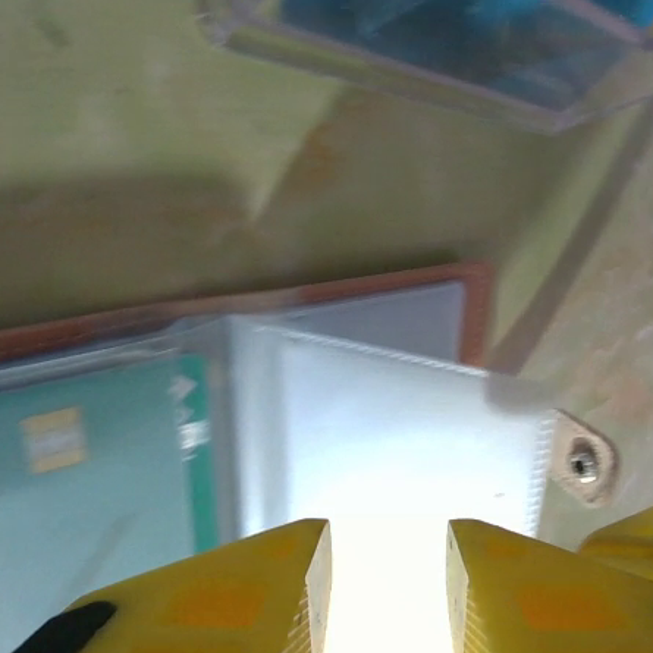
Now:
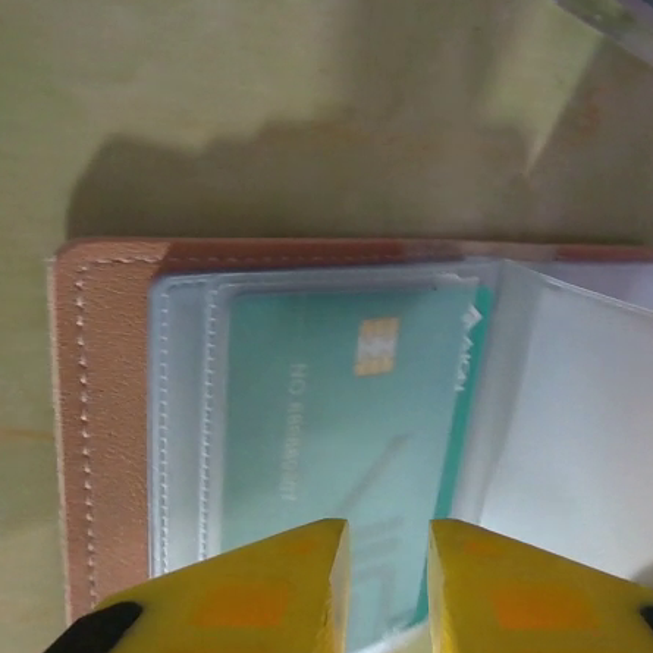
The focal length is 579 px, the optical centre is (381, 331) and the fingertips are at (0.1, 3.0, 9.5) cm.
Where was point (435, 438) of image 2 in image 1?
[171, 508]
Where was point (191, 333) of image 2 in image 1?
out of view
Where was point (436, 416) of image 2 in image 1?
[165, 488]
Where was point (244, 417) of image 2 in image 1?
out of view
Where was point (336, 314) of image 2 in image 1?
out of view
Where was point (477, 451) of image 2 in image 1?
[251, 505]
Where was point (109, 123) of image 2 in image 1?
out of view
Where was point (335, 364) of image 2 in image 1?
out of view
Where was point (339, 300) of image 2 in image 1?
out of view
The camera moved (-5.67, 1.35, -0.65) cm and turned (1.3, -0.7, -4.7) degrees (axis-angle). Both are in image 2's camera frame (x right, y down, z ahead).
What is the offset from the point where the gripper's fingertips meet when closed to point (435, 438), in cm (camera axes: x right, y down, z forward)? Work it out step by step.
In image 1: (171, 508)
Lens distortion: small
Without the rotation = (171, 508) rotated by (-1.3, 0.7, 4.7) degrees = (163, 504)
Disparity in x = 163 - 435 = -272 px
Pixels from centre = 163 - 381 = -218 px
Depth = (focal length * move right - pixels from centre * move ahead) / disparity = (579 * (-5.67) - (-218) * (-0.65)) / (-272) = (-3282.93 - 141.7) / (-272) = -3424.63 / (-272) = 12.6 cm
Right of the camera = (x - centre x) * depth / focal length = (435 - 381) * 12.6 / 579 = 1.2 cm
Down from the camera = (y - centre y) * depth / focal length = (438 - 331) * 12.6 / 579 = 2.3 cm
From the fingertips = (right, down, depth) - fingertips = (1.2, 2.3, 12.6) - (0.1, 3.0, 9.5) = (1.1, -0.7, 3.1) cm
Between the fingers? no
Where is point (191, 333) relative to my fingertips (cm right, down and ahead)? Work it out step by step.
In image 1: out of view, so can't triangulate
Estimated depth ~ 8.7 cm
Right of the camera = (x - centre x) * depth / focal length = (191 - 381) * 8.7 / 579 = -2.9 cm
Down from the camera = (y - centre y) * depth / focal length = (333 - 331) * 8.7 / 579 = 0.0 cm
From the fingertips = (right, down, depth) - fingertips = (-2.9, 0.0, 8.7) - (0.1, 3.0, 9.5) = (-3.0, -3.0, -0.8) cm
Between the fingers? no
